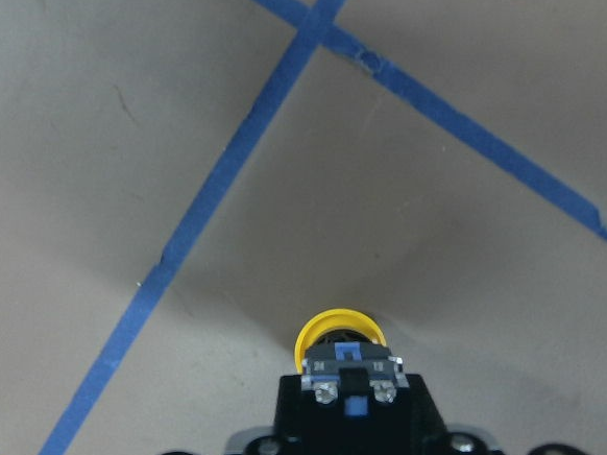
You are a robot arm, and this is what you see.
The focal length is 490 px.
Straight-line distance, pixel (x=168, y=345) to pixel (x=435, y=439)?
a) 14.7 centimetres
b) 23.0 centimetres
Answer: a)
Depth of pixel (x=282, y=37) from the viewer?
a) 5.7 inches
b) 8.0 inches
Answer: b)
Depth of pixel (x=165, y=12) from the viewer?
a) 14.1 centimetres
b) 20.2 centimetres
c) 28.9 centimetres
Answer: b)
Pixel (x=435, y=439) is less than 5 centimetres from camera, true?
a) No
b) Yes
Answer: a)
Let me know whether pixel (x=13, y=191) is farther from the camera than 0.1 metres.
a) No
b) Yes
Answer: b)
